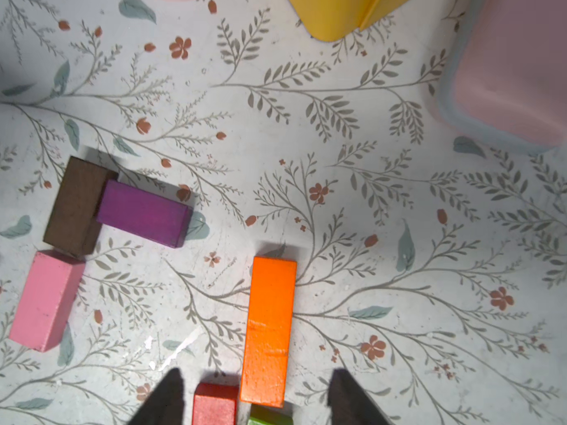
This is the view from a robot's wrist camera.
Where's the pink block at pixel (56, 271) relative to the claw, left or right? Left.
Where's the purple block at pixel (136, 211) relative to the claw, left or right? Left.
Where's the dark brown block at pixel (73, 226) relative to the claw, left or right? Left.
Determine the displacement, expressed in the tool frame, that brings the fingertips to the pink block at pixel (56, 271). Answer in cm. Left by 14.1 cm, down by 2.3 cm and forward by 9.4 cm.
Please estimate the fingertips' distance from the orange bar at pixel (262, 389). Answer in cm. About 9.9 cm.
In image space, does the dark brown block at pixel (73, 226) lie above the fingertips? Yes.
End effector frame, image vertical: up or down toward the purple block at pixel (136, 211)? Up.
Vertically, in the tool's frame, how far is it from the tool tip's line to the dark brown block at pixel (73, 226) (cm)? Up by 0.2 cm.
